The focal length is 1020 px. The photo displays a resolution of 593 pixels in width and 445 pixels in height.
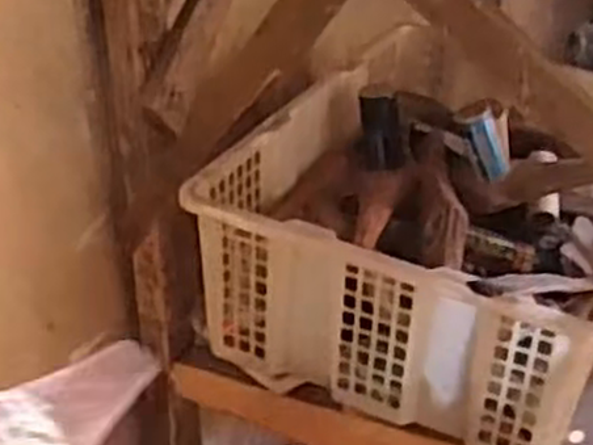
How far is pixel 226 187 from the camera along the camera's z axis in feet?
2.891

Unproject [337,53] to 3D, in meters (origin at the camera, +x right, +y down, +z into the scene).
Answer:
(0.052, -0.211, 1.260)

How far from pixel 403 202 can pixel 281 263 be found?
0.711 feet

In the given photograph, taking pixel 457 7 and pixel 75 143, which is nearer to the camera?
pixel 457 7

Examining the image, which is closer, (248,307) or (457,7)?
(457,7)

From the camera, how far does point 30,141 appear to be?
85.1cm

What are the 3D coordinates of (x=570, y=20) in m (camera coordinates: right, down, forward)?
(0.637, -0.470, 2.314)

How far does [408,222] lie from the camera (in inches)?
38.17

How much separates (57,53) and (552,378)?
18.97 inches

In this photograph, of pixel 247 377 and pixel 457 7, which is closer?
pixel 457 7

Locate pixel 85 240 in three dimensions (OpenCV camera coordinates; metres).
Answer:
(-0.188, 0.015, 0.937)

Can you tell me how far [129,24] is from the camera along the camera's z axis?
34.07 inches

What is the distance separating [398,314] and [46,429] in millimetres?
421

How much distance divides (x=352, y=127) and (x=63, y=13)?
318 millimetres

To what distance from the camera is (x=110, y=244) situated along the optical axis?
0.959m

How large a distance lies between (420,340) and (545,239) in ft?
0.931

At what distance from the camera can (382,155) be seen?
40.75 inches

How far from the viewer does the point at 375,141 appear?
1.034 m

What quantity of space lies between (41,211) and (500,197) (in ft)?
1.381

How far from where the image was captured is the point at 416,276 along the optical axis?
0.751 meters

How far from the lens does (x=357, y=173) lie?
41.15 inches
